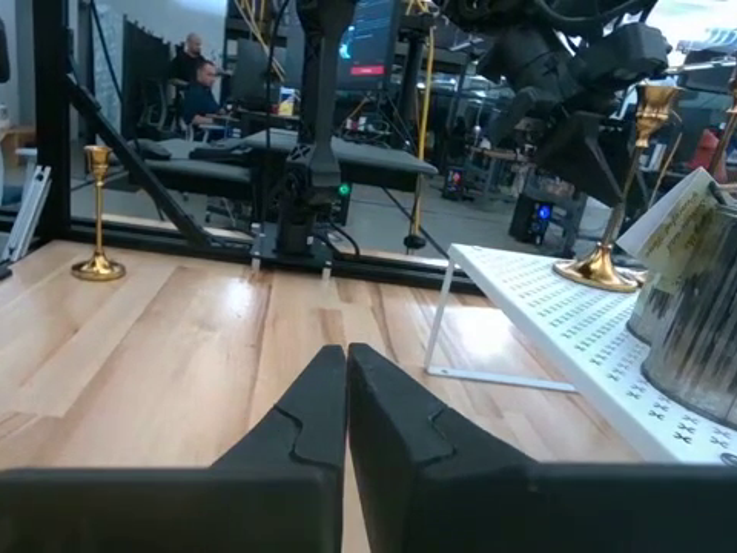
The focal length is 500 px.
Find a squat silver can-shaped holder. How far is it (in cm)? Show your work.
Position in the image: (719, 366)
Edges: (718, 209), (718, 421)
Apparent size = 421 - 209 = 212 px
True size ≈ 9.8 cm
Depth = focal length × true size / apparent size = 500 × 9.8 / 212 = 23.1 cm
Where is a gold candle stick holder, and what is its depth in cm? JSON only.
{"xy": [100, 269], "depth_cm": 64.3}
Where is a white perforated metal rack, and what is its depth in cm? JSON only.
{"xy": [571, 315], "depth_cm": 33.6}
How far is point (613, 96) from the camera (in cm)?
43.6
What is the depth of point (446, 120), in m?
4.642
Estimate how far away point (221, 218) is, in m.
1.180
